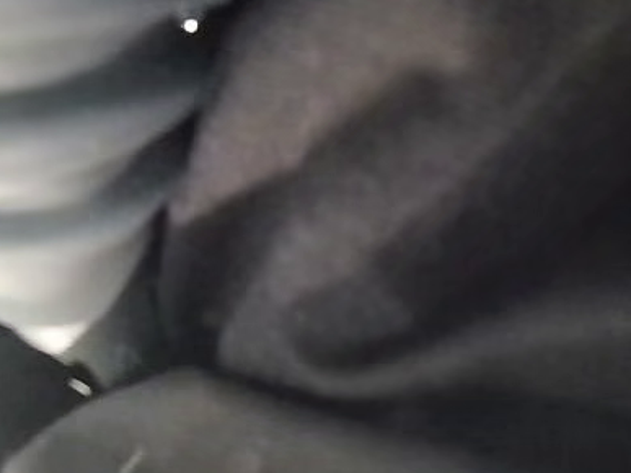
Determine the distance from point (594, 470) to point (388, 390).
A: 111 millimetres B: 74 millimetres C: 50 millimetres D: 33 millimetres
D
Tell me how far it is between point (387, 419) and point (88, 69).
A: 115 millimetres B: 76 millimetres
B
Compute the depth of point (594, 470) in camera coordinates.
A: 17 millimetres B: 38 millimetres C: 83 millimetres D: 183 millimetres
C
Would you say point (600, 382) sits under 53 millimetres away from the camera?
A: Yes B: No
B
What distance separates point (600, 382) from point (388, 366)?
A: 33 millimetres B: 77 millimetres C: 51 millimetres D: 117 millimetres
A
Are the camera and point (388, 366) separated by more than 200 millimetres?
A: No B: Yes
A
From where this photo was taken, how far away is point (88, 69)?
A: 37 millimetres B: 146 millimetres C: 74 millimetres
C
